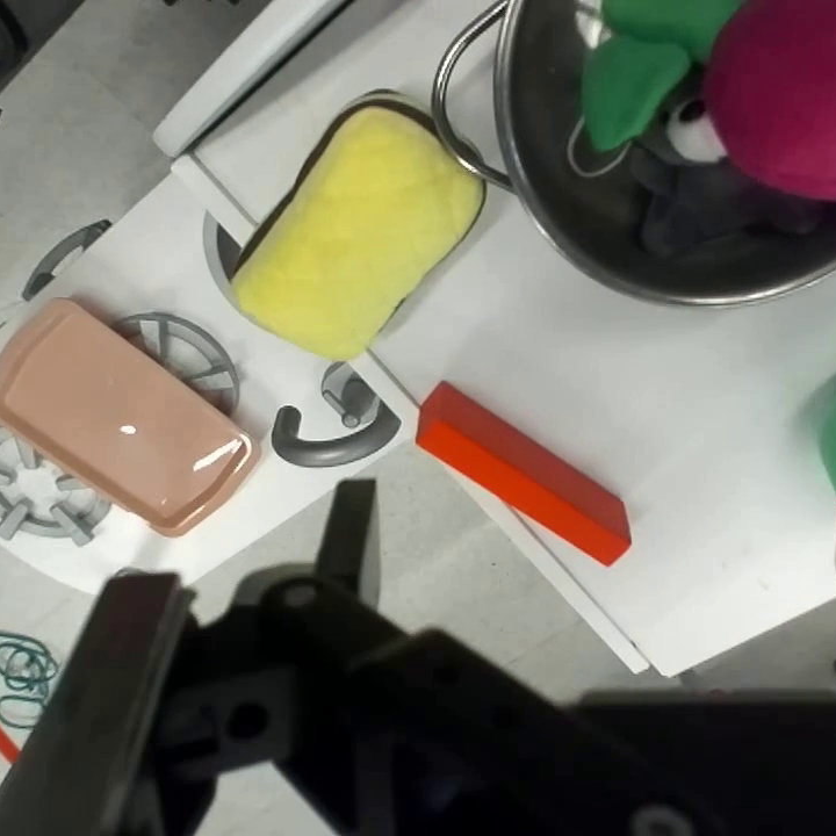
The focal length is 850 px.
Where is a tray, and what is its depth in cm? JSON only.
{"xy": [120, 412], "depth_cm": 75.1}
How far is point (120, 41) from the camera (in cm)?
105.7
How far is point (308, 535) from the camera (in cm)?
139.3
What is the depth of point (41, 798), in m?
0.08
